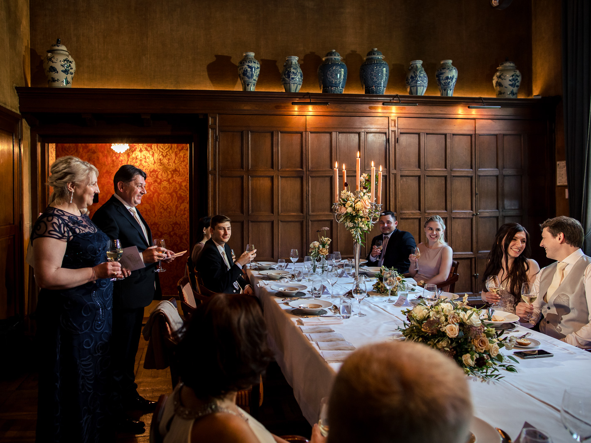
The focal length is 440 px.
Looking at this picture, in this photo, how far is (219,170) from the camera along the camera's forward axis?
5754 millimetres

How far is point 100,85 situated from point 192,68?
1229 millimetres

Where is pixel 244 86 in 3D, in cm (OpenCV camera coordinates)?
(-68, -179, 586)

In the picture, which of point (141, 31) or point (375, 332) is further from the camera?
point (141, 31)

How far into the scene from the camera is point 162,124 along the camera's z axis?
5948 mm

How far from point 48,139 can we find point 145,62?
1.62 metres

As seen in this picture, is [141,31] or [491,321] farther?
[141,31]

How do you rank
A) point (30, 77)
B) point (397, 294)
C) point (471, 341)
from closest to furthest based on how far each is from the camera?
point (471, 341) < point (397, 294) < point (30, 77)

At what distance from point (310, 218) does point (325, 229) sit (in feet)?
1.62

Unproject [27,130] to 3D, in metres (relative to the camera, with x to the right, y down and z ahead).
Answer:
(-3.42, -1.16, 5.70)

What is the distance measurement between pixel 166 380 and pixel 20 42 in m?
4.51

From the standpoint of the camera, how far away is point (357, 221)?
10.6 ft

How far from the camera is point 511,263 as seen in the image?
3.15 m

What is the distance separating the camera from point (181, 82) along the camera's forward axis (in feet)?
20.1

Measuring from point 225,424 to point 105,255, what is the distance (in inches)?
76.9

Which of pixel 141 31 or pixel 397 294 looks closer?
pixel 397 294

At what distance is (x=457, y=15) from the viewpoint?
647 centimetres

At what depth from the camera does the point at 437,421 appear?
0.61 meters

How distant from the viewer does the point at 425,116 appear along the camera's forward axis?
6.05m

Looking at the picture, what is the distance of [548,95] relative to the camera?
619 centimetres

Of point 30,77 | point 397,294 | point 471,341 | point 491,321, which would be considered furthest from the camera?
point 30,77

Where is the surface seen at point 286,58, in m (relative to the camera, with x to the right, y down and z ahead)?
(-0.12, -2.27, 6.09)

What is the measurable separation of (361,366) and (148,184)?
25.5ft
